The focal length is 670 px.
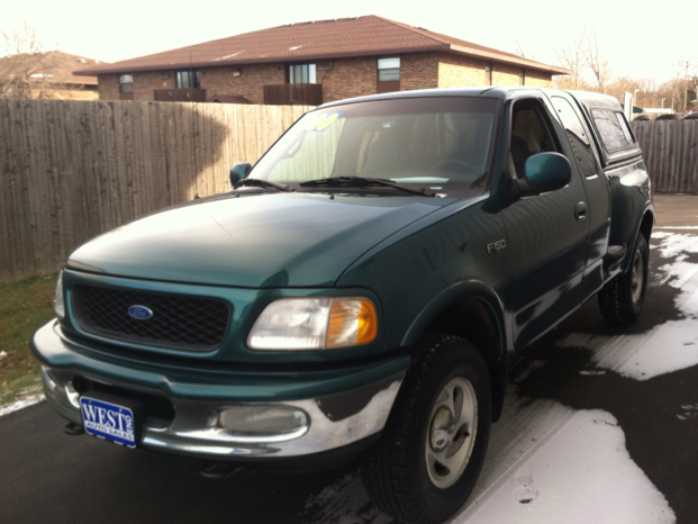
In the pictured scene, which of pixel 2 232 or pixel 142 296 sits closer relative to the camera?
pixel 142 296

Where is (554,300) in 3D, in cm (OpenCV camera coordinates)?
(122, 23, 399)

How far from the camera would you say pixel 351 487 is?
132 inches

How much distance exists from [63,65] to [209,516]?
5177 centimetres

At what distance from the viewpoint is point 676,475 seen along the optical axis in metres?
3.36

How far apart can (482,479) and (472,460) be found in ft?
0.98

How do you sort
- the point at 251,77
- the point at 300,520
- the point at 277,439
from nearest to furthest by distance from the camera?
the point at 277,439
the point at 300,520
the point at 251,77

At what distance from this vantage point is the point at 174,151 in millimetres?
10125

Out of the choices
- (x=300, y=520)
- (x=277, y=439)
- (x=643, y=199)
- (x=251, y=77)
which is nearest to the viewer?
(x=277, y=439)

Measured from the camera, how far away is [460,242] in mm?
3021

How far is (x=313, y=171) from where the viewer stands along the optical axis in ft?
13.2

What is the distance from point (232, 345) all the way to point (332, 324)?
1.24 feet

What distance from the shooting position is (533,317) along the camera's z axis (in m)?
3.71

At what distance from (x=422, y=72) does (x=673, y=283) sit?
23940mm

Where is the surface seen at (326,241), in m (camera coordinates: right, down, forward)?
(-0.09, -0.08, 2.71)

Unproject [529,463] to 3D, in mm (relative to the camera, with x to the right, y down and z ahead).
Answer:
(939, 1047, 3485)

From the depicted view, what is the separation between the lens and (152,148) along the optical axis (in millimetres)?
9728

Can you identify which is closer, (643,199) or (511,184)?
(511,184)

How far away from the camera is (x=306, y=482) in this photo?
3.39 meters

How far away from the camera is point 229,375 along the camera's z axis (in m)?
2.48

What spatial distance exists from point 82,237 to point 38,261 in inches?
25.2

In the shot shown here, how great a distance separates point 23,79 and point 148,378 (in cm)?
3685

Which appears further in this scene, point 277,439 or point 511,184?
point 511,184
